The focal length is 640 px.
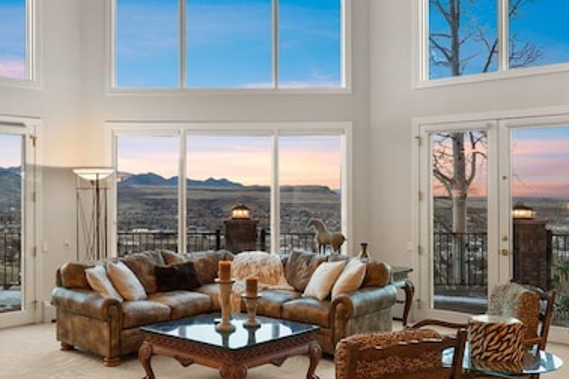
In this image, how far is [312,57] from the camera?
29.6ft

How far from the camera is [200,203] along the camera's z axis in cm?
897

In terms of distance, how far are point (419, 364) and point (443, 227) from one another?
17.6 ft

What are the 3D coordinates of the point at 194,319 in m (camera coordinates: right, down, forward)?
(-0.85, 1.22, 6.01)

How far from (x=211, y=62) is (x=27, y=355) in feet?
15.1

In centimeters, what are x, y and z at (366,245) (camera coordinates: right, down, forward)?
(102, 71, 818)

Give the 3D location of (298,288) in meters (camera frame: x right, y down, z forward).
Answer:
(0.16, 1.13, 7.41)

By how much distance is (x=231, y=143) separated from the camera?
29.4 ft

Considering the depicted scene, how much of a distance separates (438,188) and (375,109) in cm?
141

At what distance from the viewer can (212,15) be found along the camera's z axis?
9.00m

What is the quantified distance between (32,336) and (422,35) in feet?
20.4

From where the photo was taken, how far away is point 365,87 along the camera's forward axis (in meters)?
8.98

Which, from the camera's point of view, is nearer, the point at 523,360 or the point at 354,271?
the point at 523,360

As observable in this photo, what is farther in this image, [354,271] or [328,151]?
[328,151]

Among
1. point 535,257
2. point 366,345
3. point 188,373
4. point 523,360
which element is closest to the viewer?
point 366,345

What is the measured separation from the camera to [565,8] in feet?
24.9

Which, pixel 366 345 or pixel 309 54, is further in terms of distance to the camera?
pixel 309 54

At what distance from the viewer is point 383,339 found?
122 inches

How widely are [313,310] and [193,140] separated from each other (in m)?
3.42

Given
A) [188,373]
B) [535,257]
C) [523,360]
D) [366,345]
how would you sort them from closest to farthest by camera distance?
[366,345]
[523,360]
[188,373]
[535,257]

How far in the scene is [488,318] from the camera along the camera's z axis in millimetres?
4123

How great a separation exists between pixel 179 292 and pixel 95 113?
305cm

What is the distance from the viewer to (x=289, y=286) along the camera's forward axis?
24.8 ft
